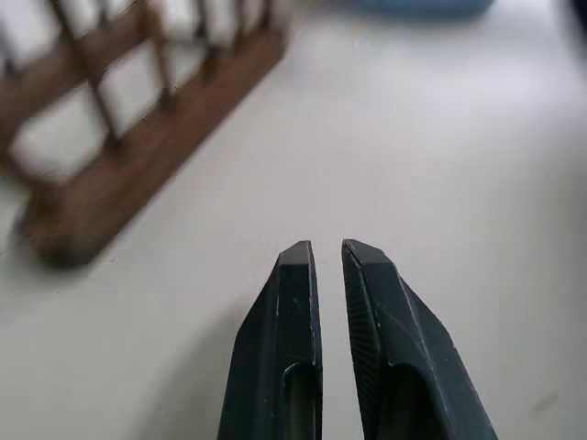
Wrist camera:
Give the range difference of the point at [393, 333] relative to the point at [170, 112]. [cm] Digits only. -11.0
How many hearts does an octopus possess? Three hearts
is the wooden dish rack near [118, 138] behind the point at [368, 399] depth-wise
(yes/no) yes
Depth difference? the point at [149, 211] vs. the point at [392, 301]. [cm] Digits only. 8.5
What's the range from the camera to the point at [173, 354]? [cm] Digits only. 11.0
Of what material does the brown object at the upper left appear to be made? It appears to be made of wood.
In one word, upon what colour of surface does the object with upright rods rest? White
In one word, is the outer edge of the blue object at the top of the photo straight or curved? Curved
